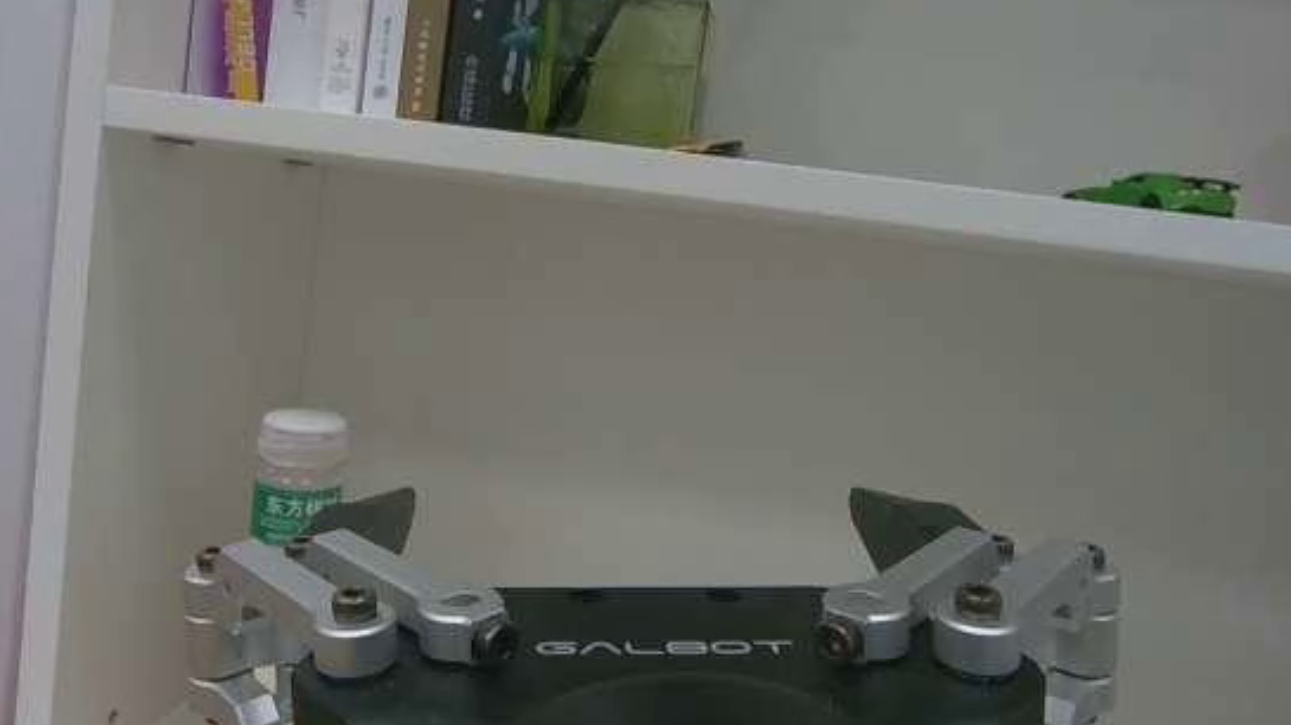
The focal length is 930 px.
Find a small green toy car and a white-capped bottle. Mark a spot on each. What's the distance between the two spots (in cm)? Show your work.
Small green toy car: at (1147, 190), depth ≈ 42.1 cm
White-capped bottle: at (302, 444), depth ≈ 43.0 cm
Difference in the image plane ≈ 40.6 cm
Depth difference = 43.0 - 42.1 = 0.9 cm
Distance = √(difference in the image plane² + depth difference²) = √(40.6² + 0.9²) = 40.6 cm
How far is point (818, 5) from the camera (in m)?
0.596
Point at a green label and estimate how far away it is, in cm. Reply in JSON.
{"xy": [280, 510], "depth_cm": 42.9}
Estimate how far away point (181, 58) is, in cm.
46.3
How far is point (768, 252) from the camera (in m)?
0.607
